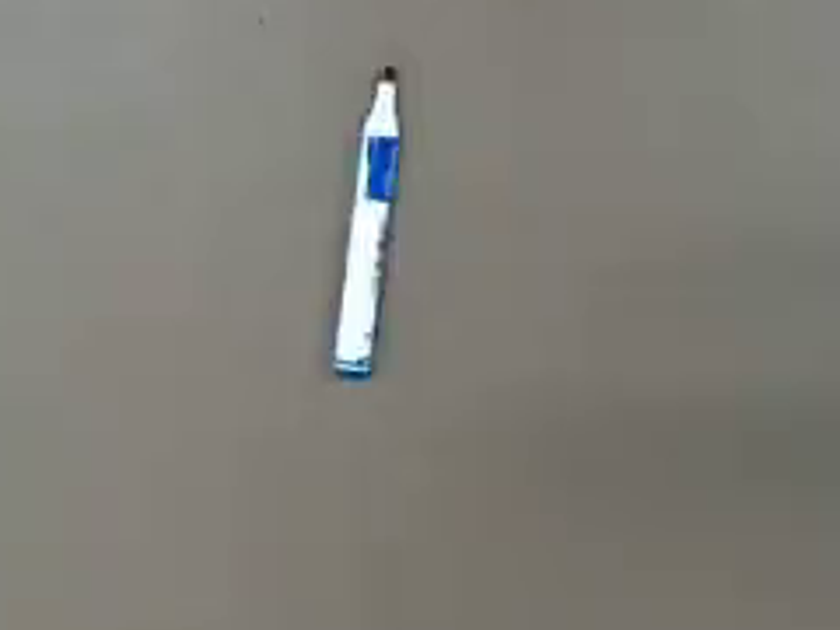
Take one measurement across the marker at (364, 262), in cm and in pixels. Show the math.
Real span ≈ 13.8 cm
Edge pixels: (350, 379), (390, 67)
Apparent span = √((390 - 350)² + (379 - 67)²) = 315 px
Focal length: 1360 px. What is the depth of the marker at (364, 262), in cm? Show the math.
Distance = focal length × real span / apparent span = 1360 × 13.8 / 315 = 59.6 cm
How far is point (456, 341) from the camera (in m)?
0.606
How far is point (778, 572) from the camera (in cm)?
60.8
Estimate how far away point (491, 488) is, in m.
0.610
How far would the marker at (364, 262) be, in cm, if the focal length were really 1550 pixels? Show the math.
Distance = focal length × real span / apparent span = 1550 × 13.8 / 315 = 67.9 cm
